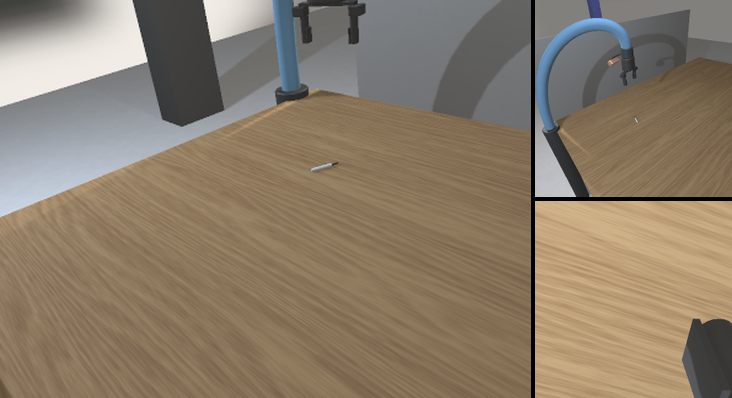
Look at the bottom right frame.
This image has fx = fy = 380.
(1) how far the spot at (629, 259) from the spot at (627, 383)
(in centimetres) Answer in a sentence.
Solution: The spot at (629, 259) and the spot at (627, 383) are 19.0 centimetres apart.
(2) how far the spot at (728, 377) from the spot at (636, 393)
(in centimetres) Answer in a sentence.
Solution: The spot at (728, 377) and the spot at (636, 393) are 42.3 centimetres apart.
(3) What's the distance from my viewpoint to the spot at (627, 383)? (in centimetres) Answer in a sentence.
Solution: The distance from the camera to the spot at (627, 383) comes out to 49.9 centimetres.
